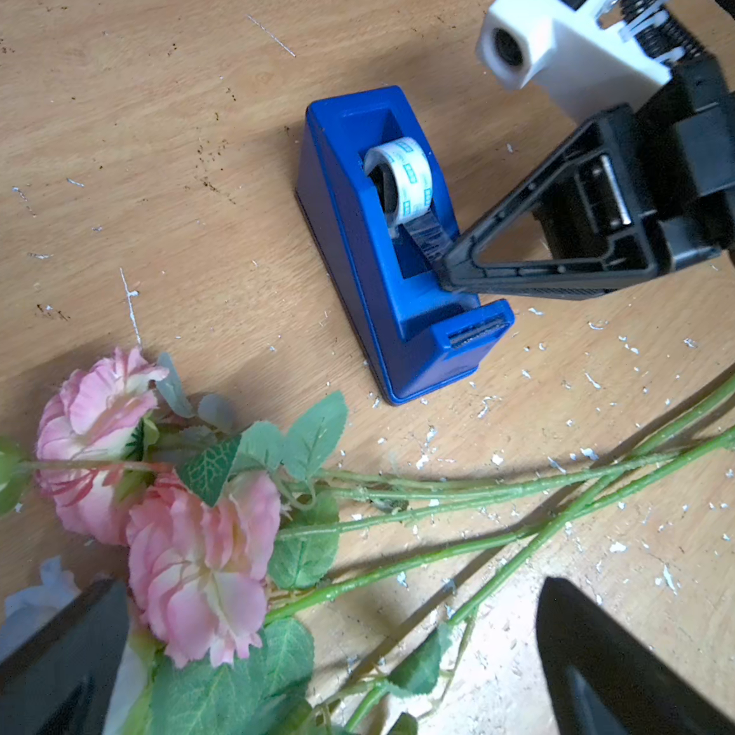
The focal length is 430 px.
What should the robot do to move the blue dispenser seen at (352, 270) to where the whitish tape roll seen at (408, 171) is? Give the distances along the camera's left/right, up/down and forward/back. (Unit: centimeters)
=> right 2.5 cm, then up 4.0 cm, then back 2.5 cm
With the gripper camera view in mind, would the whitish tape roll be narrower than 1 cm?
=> no
